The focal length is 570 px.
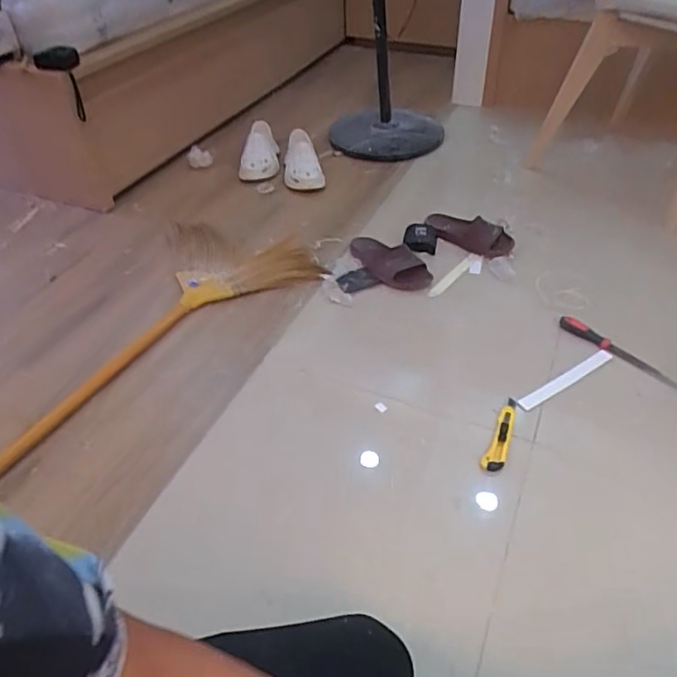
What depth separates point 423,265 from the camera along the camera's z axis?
1266mm

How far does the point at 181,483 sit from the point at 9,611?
0.739 metres

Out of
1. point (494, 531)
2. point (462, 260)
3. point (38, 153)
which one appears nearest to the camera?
point (494, 531)

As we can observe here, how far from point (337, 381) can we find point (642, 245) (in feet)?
2.717

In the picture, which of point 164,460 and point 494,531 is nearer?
point 494,531

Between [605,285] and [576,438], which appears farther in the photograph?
[605,285]

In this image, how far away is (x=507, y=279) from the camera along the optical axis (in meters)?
1.260

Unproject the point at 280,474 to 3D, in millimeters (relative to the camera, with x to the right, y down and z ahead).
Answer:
(-99, 235, 979)

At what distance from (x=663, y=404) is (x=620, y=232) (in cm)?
55.5

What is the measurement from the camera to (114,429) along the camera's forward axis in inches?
40.26

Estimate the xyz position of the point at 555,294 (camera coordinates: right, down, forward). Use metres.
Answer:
(0.459, -0.093, 1.199)

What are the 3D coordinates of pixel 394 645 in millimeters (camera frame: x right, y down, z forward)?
(63, 345, 640)

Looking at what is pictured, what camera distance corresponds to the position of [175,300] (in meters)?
1.259

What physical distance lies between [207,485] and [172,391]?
207 mm

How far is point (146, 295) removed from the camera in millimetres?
1281

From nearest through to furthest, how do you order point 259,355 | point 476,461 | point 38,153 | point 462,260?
point 476,461 < point 259,355 < point 462,260 < point 38,153

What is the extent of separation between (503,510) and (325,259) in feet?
2.341

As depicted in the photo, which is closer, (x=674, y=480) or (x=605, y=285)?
(x=674, y=480)

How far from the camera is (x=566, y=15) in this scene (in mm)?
1503

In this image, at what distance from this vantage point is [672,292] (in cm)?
129.1

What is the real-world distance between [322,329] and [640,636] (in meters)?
0.738

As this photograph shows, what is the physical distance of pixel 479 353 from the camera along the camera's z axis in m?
1.116

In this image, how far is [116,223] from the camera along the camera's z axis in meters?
1.483
